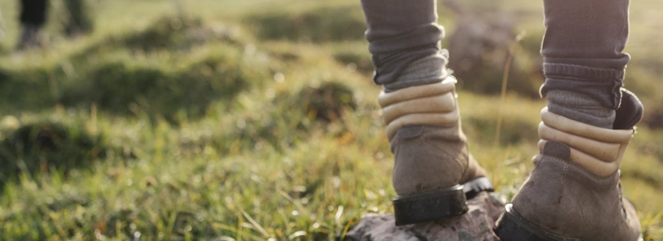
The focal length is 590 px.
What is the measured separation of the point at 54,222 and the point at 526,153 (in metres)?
3.99

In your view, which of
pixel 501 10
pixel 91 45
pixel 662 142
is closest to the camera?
pixel 91 45

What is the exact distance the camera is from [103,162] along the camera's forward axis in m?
3.77

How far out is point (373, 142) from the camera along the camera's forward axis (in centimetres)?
375

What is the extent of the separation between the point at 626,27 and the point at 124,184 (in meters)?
2.53

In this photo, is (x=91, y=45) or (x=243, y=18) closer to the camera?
(x=91, y=45)

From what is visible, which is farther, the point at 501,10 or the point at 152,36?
the point at 501,10

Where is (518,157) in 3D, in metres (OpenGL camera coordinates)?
(1.04, -0.21, -3.29)

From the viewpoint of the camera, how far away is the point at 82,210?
9.59ft

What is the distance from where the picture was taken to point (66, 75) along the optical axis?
6.18 metres

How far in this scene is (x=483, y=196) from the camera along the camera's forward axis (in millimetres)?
2397

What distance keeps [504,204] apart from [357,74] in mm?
4106

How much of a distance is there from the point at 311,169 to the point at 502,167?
39.9 inches

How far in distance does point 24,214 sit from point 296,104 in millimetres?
2092

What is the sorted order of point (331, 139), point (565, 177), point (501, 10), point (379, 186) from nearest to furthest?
point (565, 177) → point (379, 186) → point (331, 139) → point (501, 10)

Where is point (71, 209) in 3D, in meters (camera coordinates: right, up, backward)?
(-1.33, -0.46, -3.00)

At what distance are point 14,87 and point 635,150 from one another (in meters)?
8.04

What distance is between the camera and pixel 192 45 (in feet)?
22.1

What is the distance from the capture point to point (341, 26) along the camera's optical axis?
459 inches

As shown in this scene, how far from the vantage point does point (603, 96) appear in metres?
1.77

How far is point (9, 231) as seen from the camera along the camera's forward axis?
2849mm

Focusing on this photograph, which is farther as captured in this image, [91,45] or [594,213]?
[91,45]

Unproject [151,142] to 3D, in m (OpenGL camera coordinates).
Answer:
(-1.22, -0.15, -4.01)
